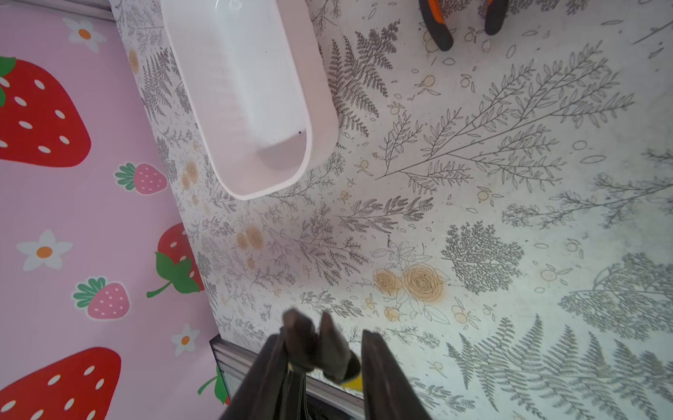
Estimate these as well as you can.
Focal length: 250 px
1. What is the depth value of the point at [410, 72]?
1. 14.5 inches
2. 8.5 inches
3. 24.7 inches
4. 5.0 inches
2
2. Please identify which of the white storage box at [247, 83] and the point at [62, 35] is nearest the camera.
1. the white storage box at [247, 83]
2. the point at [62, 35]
1
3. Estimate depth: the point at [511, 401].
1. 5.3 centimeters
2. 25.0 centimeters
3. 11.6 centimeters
2
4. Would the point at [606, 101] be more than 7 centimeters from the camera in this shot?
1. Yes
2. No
1
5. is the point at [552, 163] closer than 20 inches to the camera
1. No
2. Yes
2
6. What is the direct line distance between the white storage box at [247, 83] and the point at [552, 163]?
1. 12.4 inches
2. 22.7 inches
1
